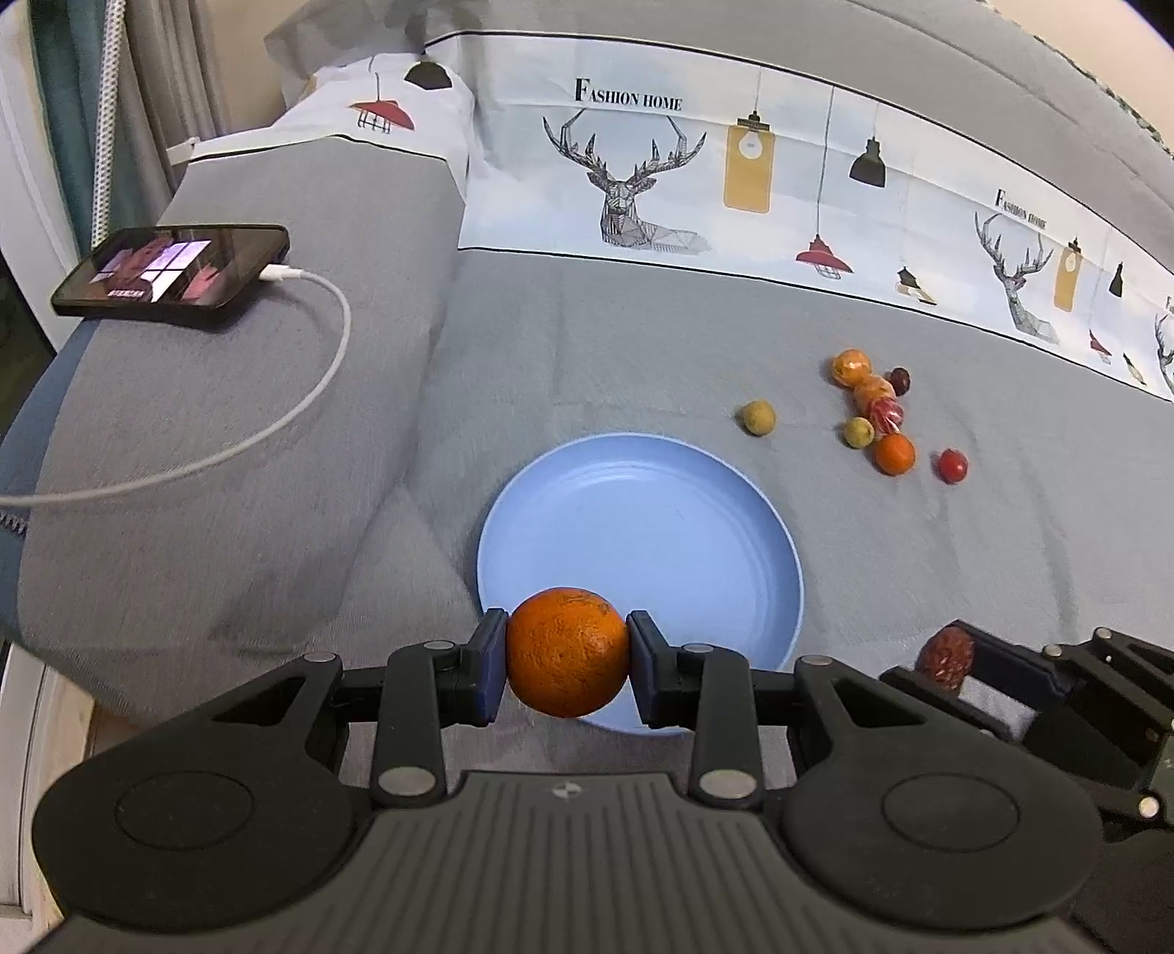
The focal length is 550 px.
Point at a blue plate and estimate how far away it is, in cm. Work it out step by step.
Pixel: (639, 514)
Endpoints: (493, 504), (800, 572)
Size in pixels = sqrt((800 - 493)^2 + (572 - 504)^2) = 314 px
True size: about 19.6 cm
Depth = focal length * true size / size in pixels = 550 * 19.6 / 314 = 34.3 cm
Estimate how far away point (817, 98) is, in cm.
48.7
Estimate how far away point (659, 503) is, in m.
0.36
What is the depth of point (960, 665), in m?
0.15
